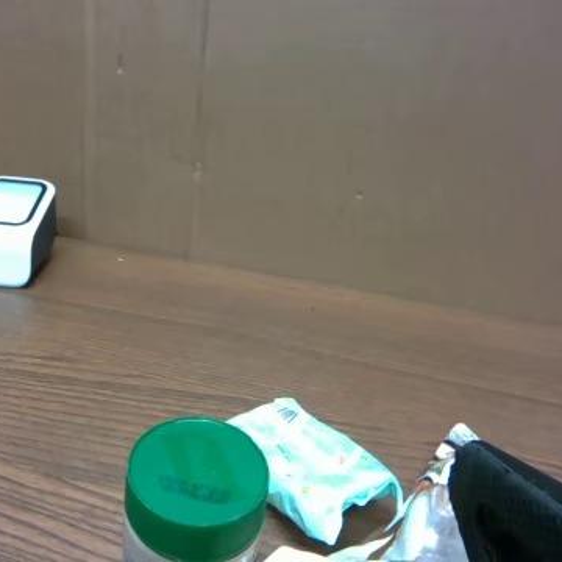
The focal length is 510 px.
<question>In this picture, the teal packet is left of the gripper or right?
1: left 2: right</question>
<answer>2</answer>
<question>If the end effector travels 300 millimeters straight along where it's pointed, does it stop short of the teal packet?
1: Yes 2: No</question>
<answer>2</answer>
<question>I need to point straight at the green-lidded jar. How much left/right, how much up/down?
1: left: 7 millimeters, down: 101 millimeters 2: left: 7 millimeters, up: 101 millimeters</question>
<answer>1</answer>
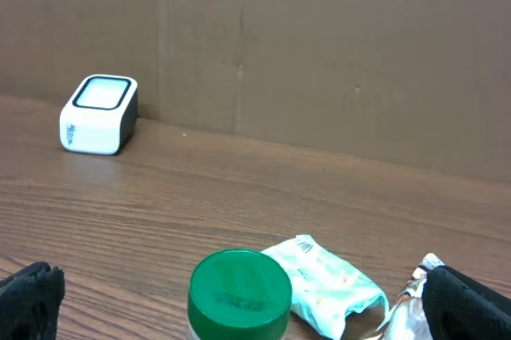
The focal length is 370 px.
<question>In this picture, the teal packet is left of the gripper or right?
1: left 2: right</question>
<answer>2</answer>
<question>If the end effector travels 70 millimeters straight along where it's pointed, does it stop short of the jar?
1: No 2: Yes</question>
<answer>2</answer>
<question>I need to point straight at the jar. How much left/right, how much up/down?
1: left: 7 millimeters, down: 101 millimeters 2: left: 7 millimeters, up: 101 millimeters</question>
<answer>1</answer>
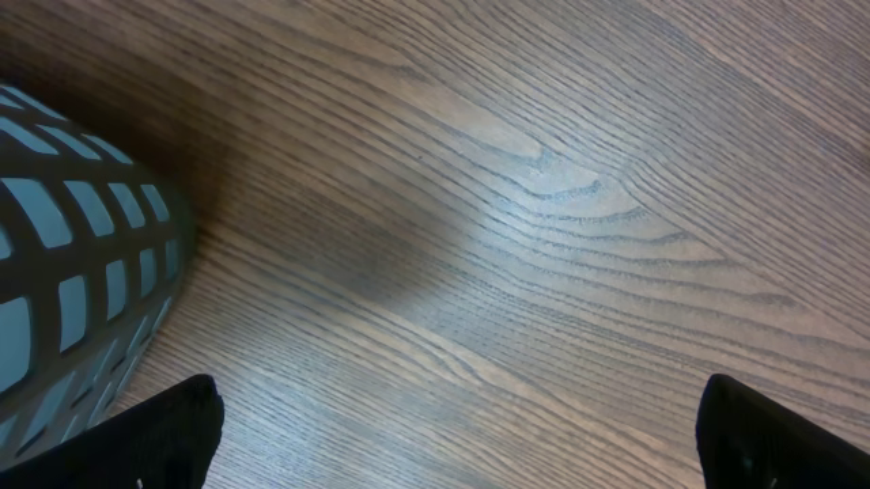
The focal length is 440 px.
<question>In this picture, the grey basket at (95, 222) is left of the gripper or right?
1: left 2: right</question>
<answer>1</answer>
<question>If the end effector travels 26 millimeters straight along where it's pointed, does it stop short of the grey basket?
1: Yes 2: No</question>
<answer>1</answer>
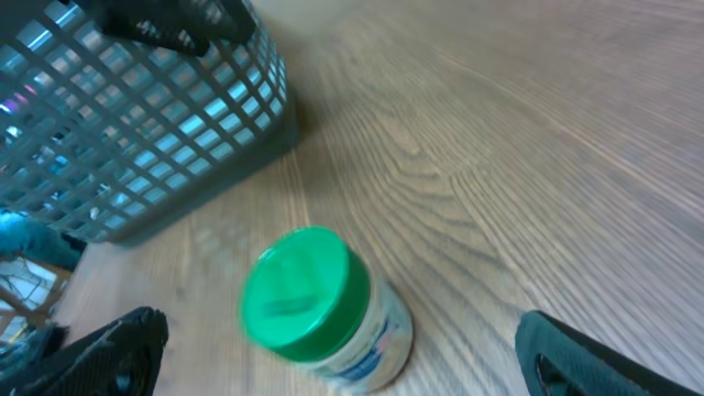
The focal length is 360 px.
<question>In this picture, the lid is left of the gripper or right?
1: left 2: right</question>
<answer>1</answer>
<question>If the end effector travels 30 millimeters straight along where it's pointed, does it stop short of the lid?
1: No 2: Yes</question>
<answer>2</answer>
